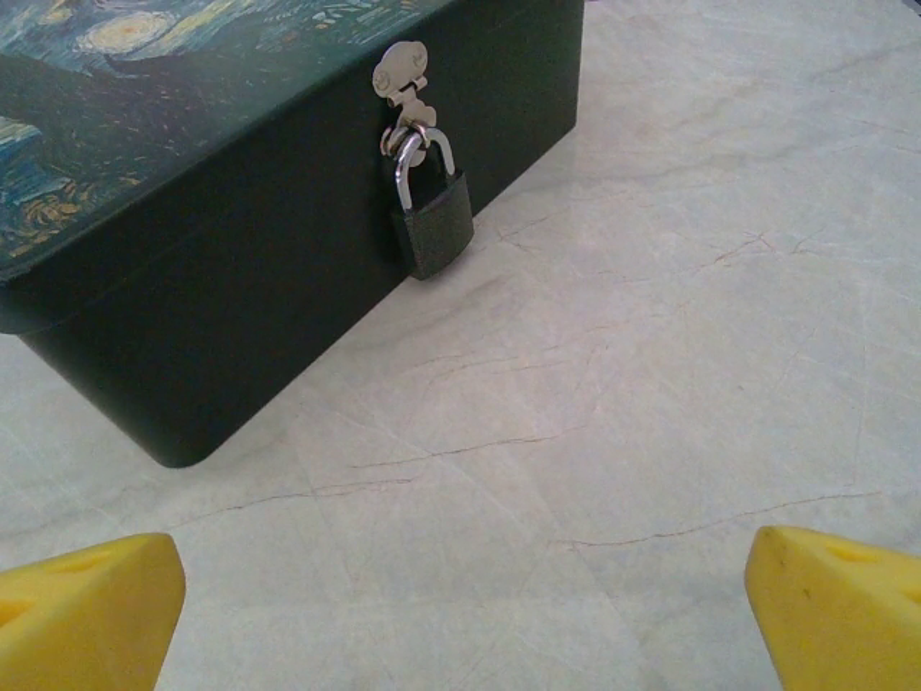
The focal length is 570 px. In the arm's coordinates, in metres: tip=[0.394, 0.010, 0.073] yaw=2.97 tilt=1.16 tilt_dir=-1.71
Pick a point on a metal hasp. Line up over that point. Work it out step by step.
Metal hasp: pixel (403, 79)
Where the gripper would land: (482, 646)
Offset right in the image ~ -0.014 m
Offset up in the image ~ 0.134 m
Image right, in the arm's axes = (cos(yaw), sin(yaw)) = (cos(2.97), sin(2.97)) = (-0.985, 0.171)
Image up, in the arm's axes = (-sin(yaw), cos(yaw)) = (-0.171, -0.985)
Move = offset right * image right + offset up * image up = -0.014 * (-0.985, 0.171) + 0.134 * (-0.171, -0.985) = (-0.009, -0.134) m
New position = tip + move = (0.394, 0.010) + (-0.009, -0.134) = (0.385, -0.124) m
Distance to move = sqrt((-0.009)**2 + (-0.134)**2) = 0.134 m
Already lined up (within 0.02 m)? 0.134 >= 0.02, so no
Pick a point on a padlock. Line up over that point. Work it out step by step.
Padlock: pixel (429, 216)
Where the gripper would land: (482, 646)
Offset right in the image ~ -0.011 m
Offset up in the image ~ 0.124 m
Image right, in the arm's axes = (cos(yaw), sin(yaw)) = (cos(2.97), sin(2.97)) = (-0.985, 0.171)
Image up, in the arm's axes = (-sin(yaw), cos(yaw)) = (-0.171, -0.985)
Move = offset right * image right + offset up * image up = -0.011 * (-0.985, 0.171) + 0.124 * (-0.171, -0.985) = (-0.010, -0.124) m
New position = tip + move = (0.394, 0.010) + (-0.010, -0.124) = (0.384, -0.114) m
Distance to move = sqrt((-0.010)**2 + (-0.124)**2) = 0.124 m
Already lined up (within 0.02 m)? 0.124 >= 0.02, so no
